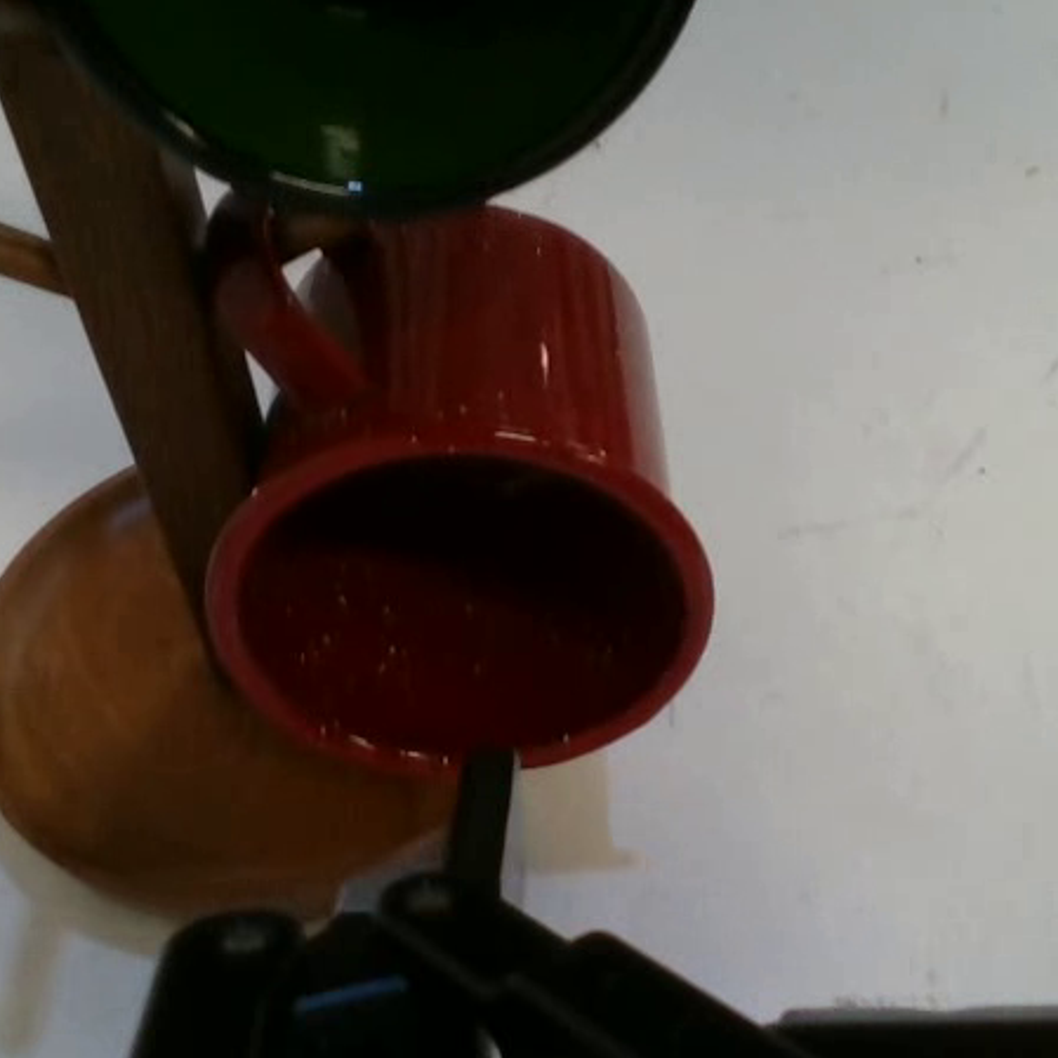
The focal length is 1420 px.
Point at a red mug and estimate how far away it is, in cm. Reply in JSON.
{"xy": [458, 569], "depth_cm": 34.7}
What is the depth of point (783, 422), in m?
0.432
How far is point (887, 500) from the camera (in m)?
0.411
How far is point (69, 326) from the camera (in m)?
0.475
